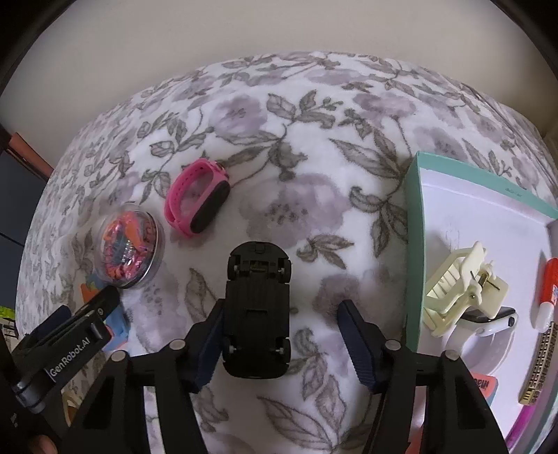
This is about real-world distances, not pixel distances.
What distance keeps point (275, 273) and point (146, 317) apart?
11.7 centimetres

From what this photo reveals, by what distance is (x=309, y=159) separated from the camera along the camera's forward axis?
0.159 metres

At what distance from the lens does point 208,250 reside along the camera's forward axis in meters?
0.149

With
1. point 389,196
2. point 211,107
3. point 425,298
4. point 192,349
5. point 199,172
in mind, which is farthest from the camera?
point 211,107

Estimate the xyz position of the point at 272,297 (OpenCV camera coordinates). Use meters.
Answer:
(-0.005, 0.025, 0.105)

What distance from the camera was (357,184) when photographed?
14.5cm

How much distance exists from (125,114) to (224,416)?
1.659ft

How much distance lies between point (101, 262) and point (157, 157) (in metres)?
0.130

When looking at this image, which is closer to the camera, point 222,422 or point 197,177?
point 222,422

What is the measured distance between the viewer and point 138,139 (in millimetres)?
226

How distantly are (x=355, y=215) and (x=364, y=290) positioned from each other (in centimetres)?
5.0

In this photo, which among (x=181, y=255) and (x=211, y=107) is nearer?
(x=181, y=255)

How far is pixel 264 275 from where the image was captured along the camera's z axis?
0.356 feet

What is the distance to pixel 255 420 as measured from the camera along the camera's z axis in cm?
10.5

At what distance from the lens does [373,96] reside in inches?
6.92

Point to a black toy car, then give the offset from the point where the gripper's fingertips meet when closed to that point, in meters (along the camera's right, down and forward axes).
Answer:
(258, 307), offset (-0.013, -0.006, -0.027)

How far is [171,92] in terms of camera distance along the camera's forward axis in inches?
10.22

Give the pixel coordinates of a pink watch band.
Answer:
[197, 201]

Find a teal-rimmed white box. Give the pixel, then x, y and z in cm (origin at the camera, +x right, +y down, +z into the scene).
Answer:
(413, 227), at (8.0, -1.1, 11.3)

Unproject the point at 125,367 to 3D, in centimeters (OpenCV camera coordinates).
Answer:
(-5.7, 4.4, 5.3)
